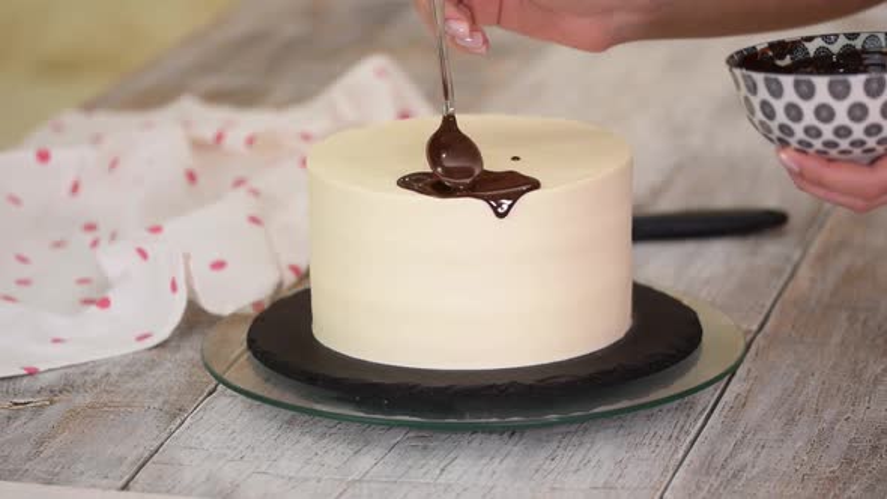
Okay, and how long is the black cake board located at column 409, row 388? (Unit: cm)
Roughly 24 cm.
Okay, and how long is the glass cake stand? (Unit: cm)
Roughly 29 cm.
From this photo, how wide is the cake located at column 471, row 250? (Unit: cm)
Roughly 18 cm.
